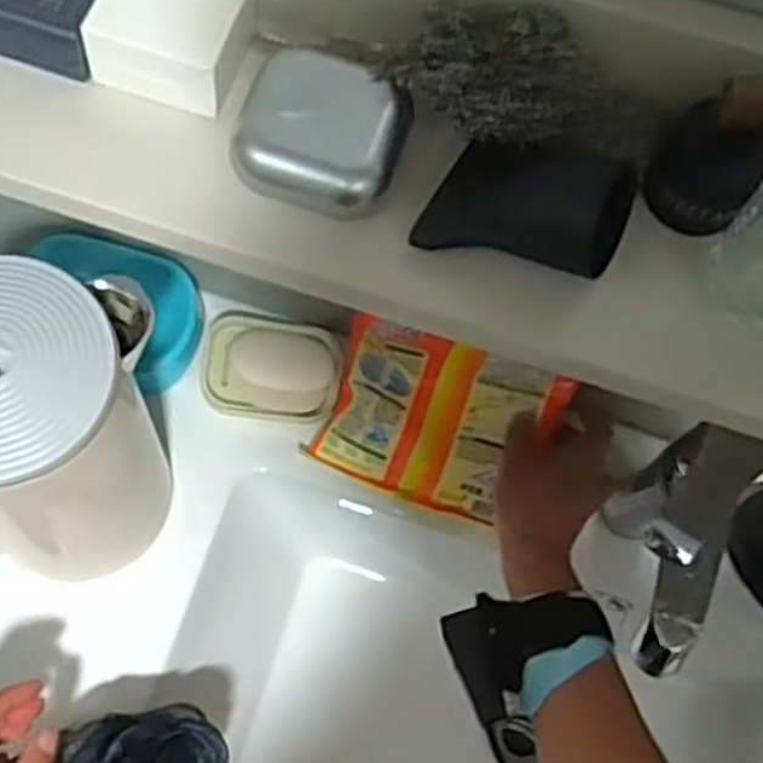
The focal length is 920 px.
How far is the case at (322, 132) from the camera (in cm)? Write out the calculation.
Edges: (242, 103), (399, 159)
Actual size ≈ 7.1 cm
Apparent size = √((399 - 242)² + (159 - 103)²) = 167 px
Depth = focal length × actual size / apparent size = 920 × 7.1 / 167 = 39.1 cm
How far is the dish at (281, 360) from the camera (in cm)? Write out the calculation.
Edges: (202, 355), (340, 383)
Actual size ≈ 10.9 cm
Apparent size = √((340 - 202)² + (383 - 355)²) = 141 px
Depth = focal length × actual size / apparent size = 920 × 10.9 / 141 = 71.1 cm
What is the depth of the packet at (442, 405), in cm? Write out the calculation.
Edges: (350, 323), (574, 397)
Actual size ≈ 17.5 cm
Apparent size = √((574 - 350)² + (397 - 323)²) = 236 px
Depth = focal length × actual size / apparent size = 920 × 17.5 / 236 = 68.2 cm
